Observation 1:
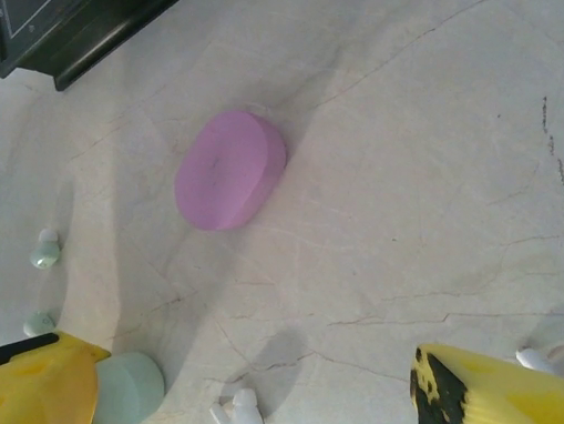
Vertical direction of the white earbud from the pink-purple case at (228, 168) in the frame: down
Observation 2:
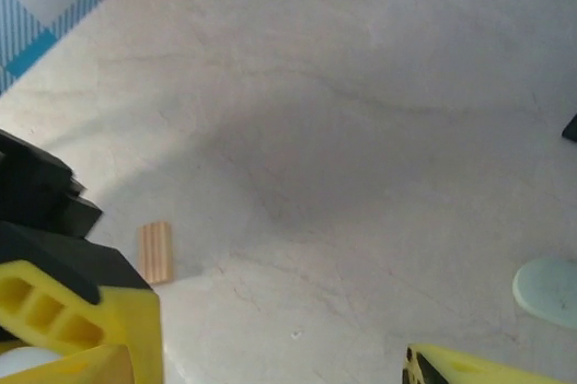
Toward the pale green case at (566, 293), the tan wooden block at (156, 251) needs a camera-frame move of 0.30 m right, 0.02 m down and 0.13 m back.
